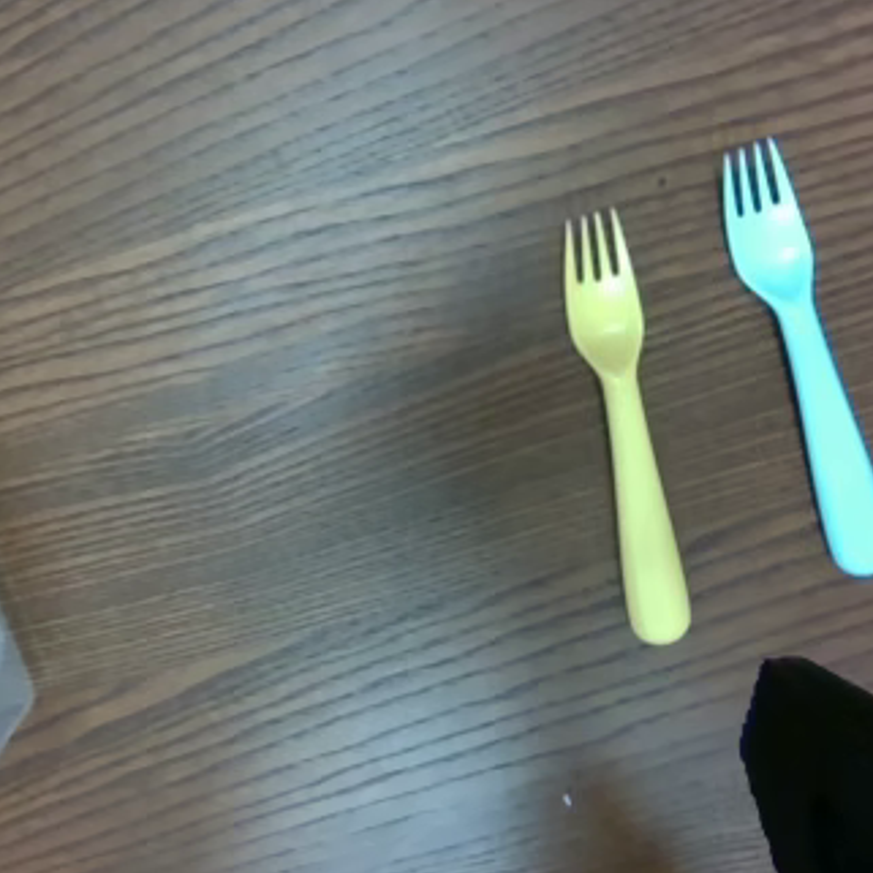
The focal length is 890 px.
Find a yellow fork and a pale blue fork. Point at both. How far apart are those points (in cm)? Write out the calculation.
Yellow fork: at (602, 297), depth ≈ 30.9 cm
Pale blue fork: at (765, 221), depth ≈ 29.7 cm
Difference across the image ≈ 5.7 cm
Depth difference = 30.9 − 29.7 = 1.2 cm
Straight-line distance = √(difference across the image² + depth difference²) = √(5.7² + 1.2²) = 5.8 cm
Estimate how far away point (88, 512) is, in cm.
35.2
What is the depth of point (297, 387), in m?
0.334
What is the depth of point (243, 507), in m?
0.344
